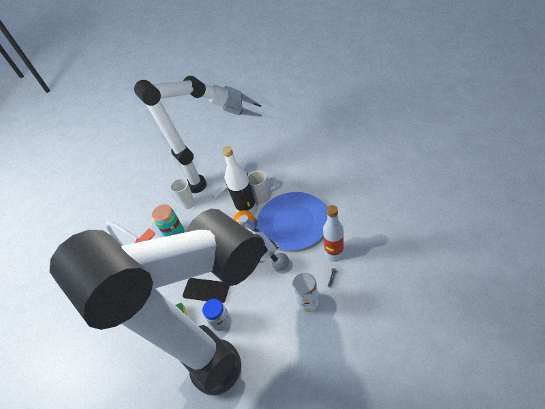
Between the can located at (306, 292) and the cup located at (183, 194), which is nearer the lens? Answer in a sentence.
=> Looking at the cup located at (183, 194) and the can located at (306, 292), the camera sits closer to the can.
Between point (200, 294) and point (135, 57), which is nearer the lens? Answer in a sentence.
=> Looking at point (135, 57) and point (200, 294), the camera sits closer to point (200, 294).
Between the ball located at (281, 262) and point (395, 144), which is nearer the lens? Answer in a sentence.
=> Looking at point (395, 144) and the ball located at (281, 262), the camera sits closer to the ball located at (281, 262).
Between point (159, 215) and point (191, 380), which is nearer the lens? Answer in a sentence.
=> Looking at point (191, 380) and point (159, 215), the camera sits closer to point (191, 380).
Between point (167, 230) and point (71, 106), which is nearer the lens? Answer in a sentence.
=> Looking at point (71, 106) and point (167, 230), the camera sits closer to point (167, 230).
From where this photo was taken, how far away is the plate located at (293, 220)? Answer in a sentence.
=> The plate located at (293, 220) has a depth from the camera of 1.28 m.
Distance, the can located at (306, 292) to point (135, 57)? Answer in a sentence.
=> Between the can located at (306, 292) and point (135, 57), the distance is 2.03 m.
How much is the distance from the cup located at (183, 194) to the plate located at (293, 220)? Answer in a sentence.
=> The distance from the cup located at (183, 194) to the plate located at (293, 220) is 0.41 m.
